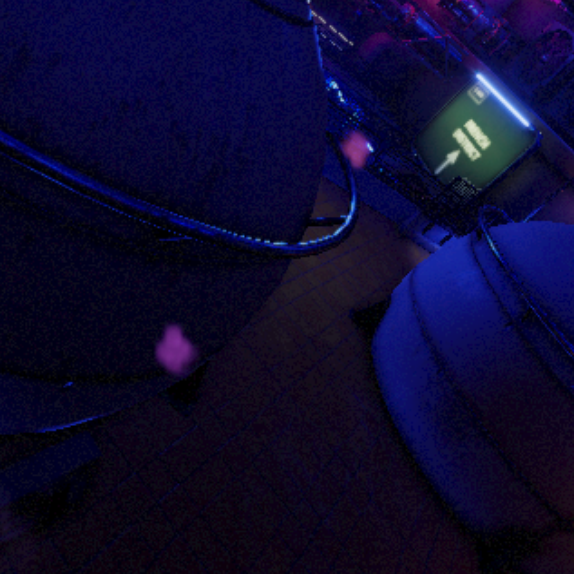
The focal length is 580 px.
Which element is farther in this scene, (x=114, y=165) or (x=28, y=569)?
(x=28, y=569)

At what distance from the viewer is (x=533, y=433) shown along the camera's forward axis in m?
10.1

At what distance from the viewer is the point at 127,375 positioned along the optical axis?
568 cm

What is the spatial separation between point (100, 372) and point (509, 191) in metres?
27.0

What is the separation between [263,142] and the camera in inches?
206

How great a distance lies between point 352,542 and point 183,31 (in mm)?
7632

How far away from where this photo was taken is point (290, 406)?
10136 millimetres

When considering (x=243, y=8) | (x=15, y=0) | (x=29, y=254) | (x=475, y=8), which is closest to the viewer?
(x=15, y=0)

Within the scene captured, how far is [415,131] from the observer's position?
119 feet

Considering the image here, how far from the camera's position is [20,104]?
153 inches

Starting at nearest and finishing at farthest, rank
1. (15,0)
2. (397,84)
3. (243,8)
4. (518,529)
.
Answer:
(15,0) → (243,8) → (518,529) → (397,84)

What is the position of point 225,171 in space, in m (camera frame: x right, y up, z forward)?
(-0.54, 1.02, 4.94)

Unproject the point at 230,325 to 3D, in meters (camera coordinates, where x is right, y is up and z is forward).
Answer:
(-0.62, -0.39, 6.44)

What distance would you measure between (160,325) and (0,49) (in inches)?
103

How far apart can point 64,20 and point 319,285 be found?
10360 millimetres

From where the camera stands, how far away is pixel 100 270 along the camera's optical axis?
182 inches

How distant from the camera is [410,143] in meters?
36.3

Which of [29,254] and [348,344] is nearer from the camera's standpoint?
[29,254]

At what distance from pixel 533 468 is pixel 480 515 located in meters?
1.47

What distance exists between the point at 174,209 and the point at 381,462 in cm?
767

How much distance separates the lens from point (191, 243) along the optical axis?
5.00 metres

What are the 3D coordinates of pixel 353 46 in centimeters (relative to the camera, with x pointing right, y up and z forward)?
(520, 1888, 4374)

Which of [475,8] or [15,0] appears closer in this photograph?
[15,0]
